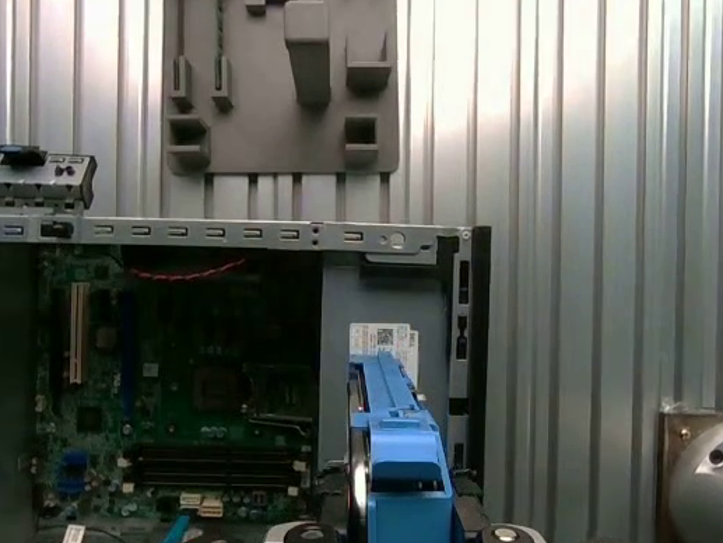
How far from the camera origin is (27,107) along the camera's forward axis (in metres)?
0.496

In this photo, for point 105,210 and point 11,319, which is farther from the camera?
point 105,210

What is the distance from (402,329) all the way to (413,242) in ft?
0.180

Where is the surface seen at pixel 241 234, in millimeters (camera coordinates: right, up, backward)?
(-71, 22, -327)

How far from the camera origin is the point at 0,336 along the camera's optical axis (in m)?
0.415

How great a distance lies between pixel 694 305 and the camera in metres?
0.514

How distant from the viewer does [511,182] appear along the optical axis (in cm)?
51.0

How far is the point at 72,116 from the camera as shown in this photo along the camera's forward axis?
0.497 meters

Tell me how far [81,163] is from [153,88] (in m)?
0.158

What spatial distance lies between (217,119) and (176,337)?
19.6 centimetres

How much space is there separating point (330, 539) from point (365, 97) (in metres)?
0.446

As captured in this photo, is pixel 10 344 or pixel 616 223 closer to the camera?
pixel 10 344

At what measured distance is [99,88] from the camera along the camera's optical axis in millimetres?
498

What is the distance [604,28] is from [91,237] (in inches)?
18.79

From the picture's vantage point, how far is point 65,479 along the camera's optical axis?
0.466m

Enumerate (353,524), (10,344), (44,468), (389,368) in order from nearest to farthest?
(353,524) → (389,368) → (10,344) → (44,468)

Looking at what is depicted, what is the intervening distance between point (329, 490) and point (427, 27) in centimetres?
47.1

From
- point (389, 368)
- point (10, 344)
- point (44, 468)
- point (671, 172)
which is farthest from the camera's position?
point (671, 172)

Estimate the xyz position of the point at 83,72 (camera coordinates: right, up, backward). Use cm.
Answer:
(-25.1, 18.0, -49.8)

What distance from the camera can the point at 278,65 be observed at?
0.498 m

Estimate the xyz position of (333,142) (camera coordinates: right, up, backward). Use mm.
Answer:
(-25, 116, -500)

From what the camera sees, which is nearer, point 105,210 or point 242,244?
point 242,244

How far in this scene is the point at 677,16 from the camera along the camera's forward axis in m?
0.522
